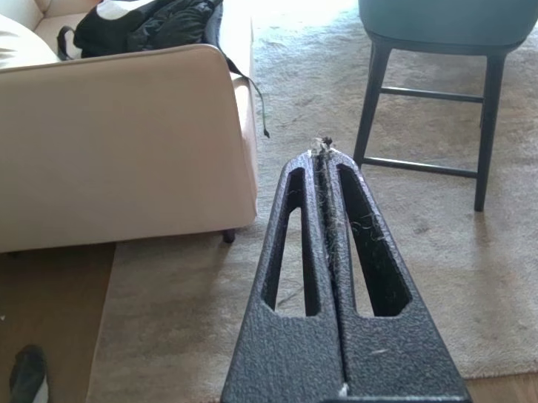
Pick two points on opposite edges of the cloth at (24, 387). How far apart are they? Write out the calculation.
Physical size ≈ 8.5 cm
Edge pixels: (10, 387), (48, 387)
Size in the image = 48 − 10 = 38 px
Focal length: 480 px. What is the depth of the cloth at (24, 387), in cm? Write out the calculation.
Distance = focal length × physical size ÷ size in the image = 480 × 8.5 ÷ 38 = 107.4 cm
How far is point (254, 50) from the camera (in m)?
2.02
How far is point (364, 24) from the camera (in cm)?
107.5
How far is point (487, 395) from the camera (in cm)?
104.9
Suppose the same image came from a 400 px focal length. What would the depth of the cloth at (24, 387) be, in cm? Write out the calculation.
Distance = focal length × physical size ÷ size in the image = 400 × 8.5 ÷ 38 = 89.5 cm
